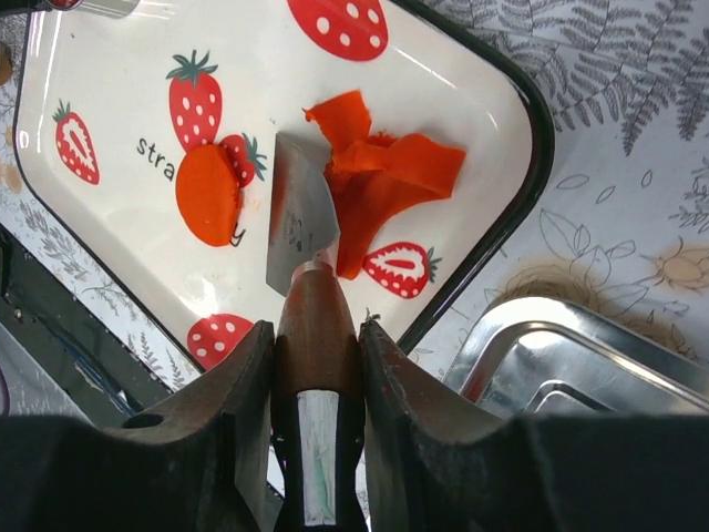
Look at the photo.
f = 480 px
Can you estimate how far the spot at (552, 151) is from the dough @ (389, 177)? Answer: 7.1 centimetres.
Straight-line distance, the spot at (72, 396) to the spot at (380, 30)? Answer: 45.4 centimetres.
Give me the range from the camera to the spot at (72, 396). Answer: 46.5 centimetres.
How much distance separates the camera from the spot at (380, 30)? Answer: 22.7 centimetres.
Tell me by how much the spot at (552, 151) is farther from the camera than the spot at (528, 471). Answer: 17.5 centimetres.
